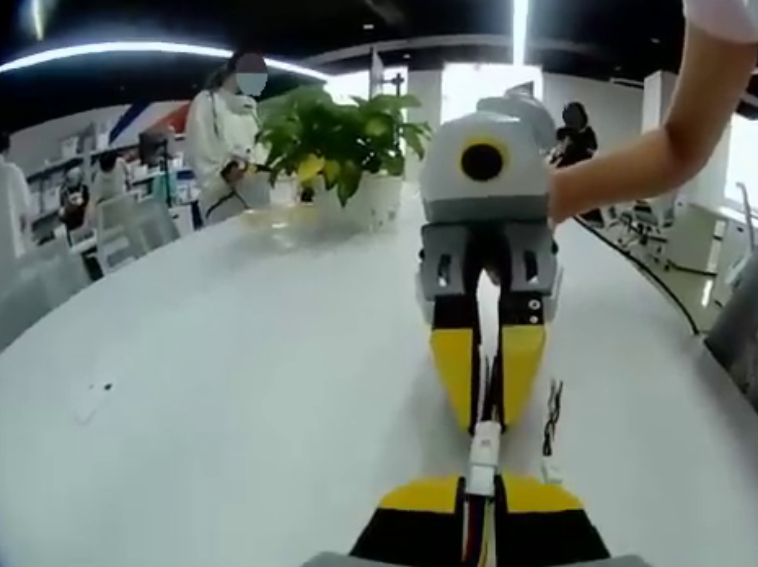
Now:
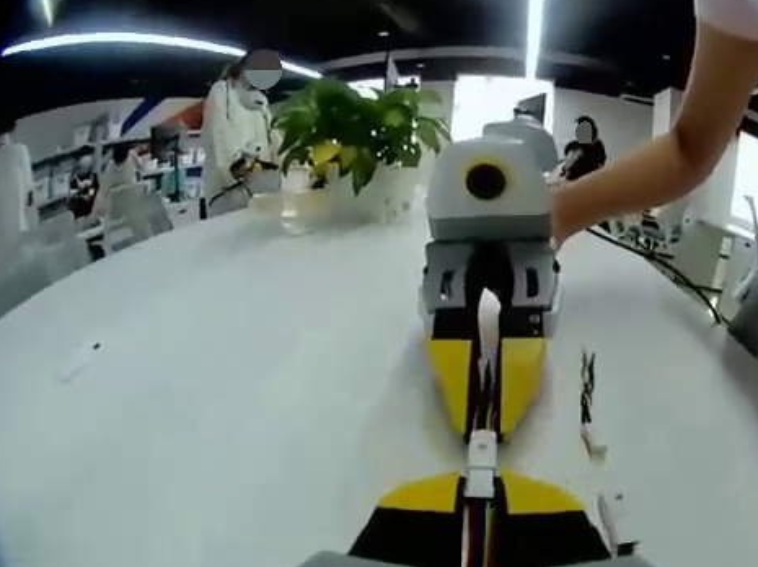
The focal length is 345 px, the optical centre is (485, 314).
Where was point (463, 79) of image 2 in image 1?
[451, 68]
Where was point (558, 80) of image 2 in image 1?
[546, 66]
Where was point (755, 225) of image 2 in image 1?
[747, 210]
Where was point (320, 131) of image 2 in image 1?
[304, 143]
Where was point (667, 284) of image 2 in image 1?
[650, 291]
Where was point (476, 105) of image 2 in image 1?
[464, 94]
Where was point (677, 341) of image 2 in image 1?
[652, 357]
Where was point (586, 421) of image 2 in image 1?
[546, 453]
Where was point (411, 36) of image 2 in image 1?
[396, 28]
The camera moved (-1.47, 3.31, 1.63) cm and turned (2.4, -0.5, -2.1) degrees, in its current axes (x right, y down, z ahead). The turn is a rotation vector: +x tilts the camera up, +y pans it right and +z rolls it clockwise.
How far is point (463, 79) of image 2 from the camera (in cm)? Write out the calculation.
Same point in image 1: (451, 68)
Lens distortion: too large to triangulate
Estimated depth ≈ 426.8 cm
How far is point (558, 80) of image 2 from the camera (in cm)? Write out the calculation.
Same point in image 1: (546, 66)
Lens distortion: too large to triangulate
Estimated depth ≈ 418.8 cm
